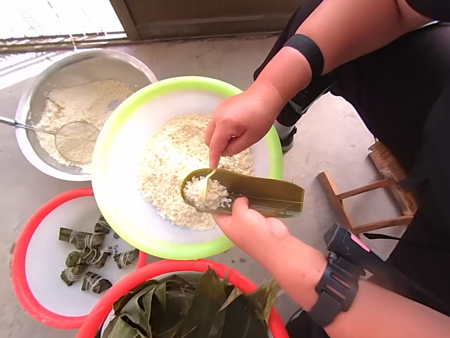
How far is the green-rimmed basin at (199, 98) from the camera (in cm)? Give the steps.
Edge pixels: (91, 166), (283, 166)
Actual span ≈ 42.1 cm
Span in the image = 283 − 91 = 192 px
Focal length ≈ 210 px
Depth = focal length × actual span ÷ span in the image = 210 × 42.1 ÷ 192 = 46.0 cm
